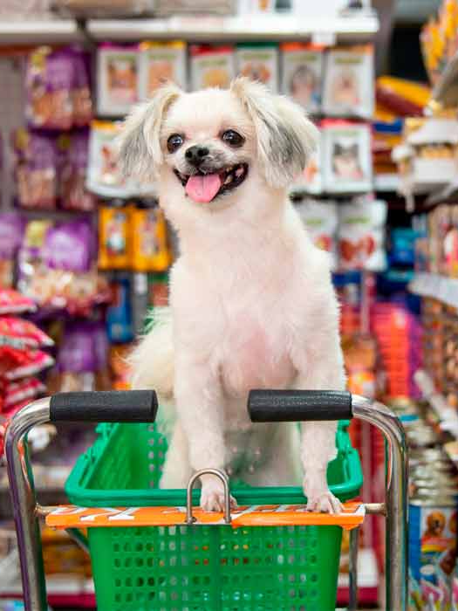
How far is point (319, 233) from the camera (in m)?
4.391
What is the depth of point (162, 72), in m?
4.297
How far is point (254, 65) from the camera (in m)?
4.359
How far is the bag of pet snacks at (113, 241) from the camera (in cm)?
434.0
